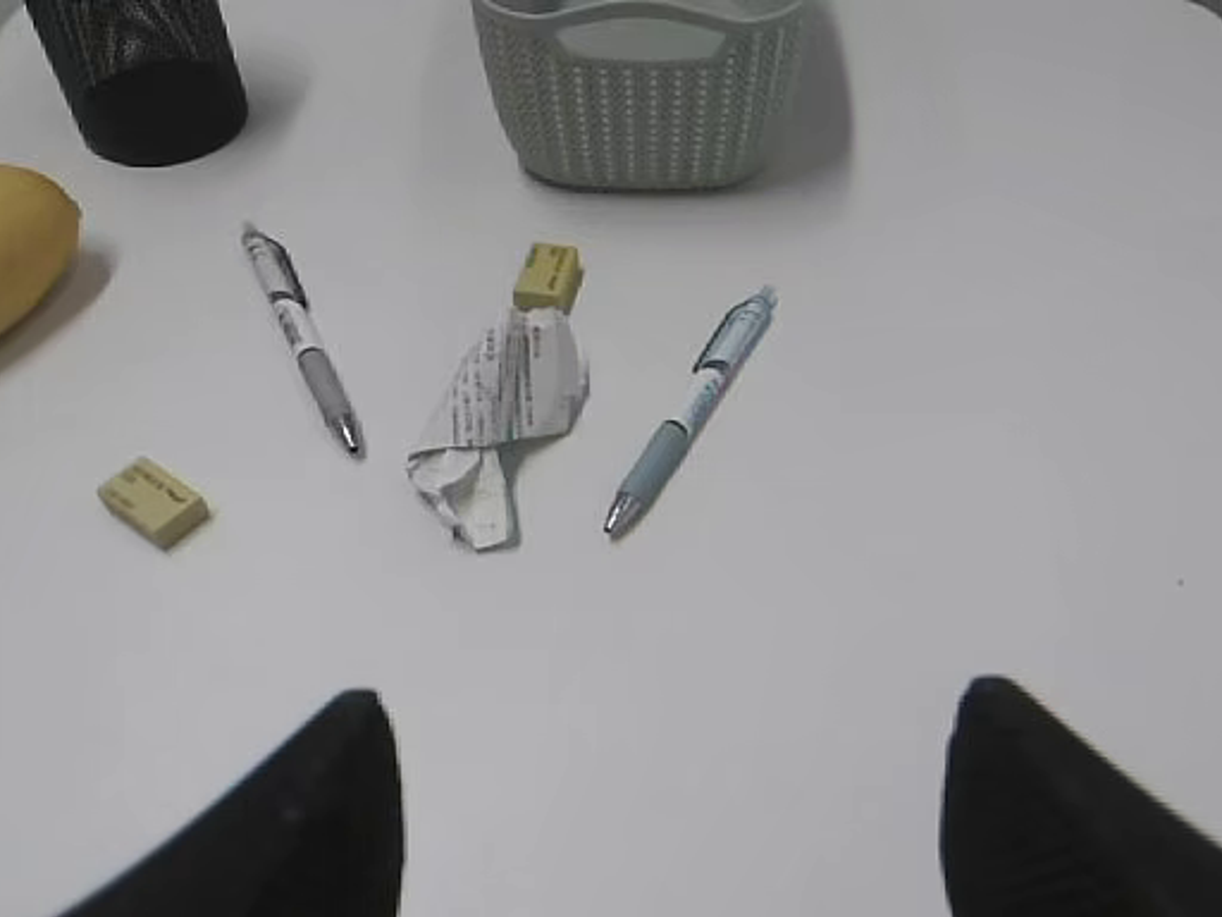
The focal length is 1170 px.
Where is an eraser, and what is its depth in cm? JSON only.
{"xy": [144, 495], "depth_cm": 41.1}
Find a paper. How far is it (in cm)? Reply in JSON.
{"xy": [521, 383], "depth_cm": 43.1}
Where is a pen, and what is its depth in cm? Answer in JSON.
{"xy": [743, 328], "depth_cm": 47.5}
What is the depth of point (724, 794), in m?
0.358
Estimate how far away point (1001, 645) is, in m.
0.392
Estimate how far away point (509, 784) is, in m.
0.358
